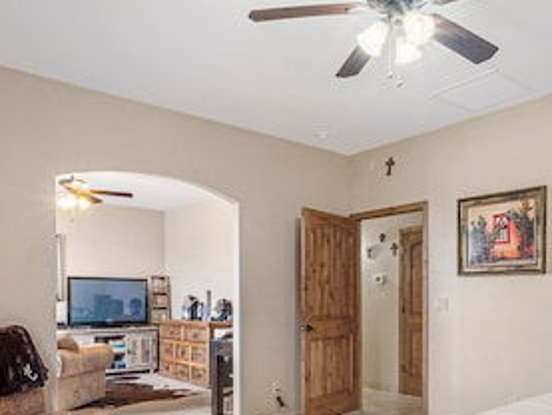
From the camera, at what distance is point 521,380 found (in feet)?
11.6

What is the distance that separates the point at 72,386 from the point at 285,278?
8.17 feet

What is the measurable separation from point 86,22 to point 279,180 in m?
2.22

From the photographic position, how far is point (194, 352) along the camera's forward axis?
6.90 metres

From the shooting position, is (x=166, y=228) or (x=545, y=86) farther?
(x=166, y=228)

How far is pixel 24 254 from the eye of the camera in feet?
12.0

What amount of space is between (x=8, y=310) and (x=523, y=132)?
12.7 ft

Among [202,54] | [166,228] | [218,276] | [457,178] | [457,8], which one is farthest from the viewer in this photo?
[166,228]

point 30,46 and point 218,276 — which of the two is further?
point 218,276

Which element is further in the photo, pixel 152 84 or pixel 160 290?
pixel 160 290

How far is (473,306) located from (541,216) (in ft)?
2.99

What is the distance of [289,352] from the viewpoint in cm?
476

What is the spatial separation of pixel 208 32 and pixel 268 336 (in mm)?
2650

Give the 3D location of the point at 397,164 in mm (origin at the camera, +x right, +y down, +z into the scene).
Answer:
(1190, -381, 4877)

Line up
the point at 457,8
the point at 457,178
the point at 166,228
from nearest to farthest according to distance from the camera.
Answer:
1. the point at 457,8
2. the point at 457,178
3. the point at 166,228

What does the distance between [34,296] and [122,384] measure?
12.3ft

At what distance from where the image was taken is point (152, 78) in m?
3.83

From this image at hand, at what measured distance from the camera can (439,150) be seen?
4.51m

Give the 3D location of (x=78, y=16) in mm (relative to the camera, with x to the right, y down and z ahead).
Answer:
(-1014, -971, 3106)

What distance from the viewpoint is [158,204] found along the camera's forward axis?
841cm

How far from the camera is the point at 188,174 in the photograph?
441cm

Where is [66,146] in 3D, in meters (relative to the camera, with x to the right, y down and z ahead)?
(-1.42, -0.38, 3.93)

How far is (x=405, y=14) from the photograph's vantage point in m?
2.24
